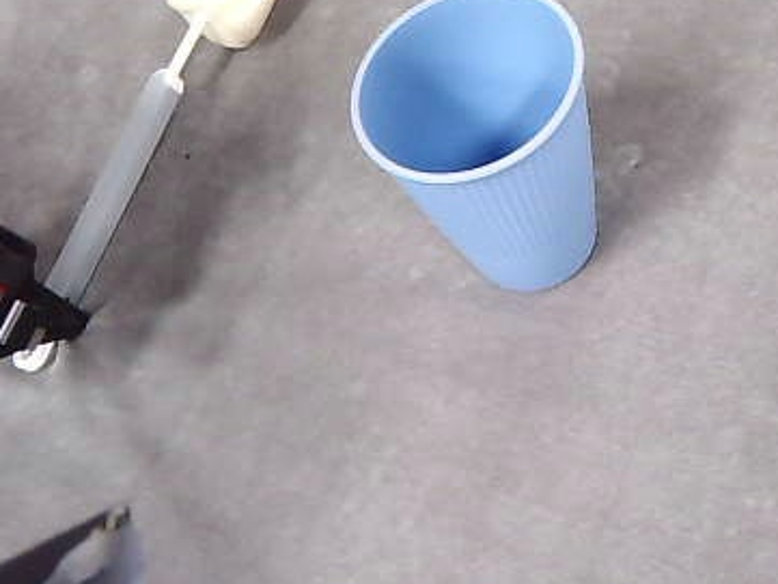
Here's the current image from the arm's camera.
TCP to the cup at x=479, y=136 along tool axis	0.28 m
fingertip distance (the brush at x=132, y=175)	0.39 m
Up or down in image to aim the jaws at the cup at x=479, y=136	up
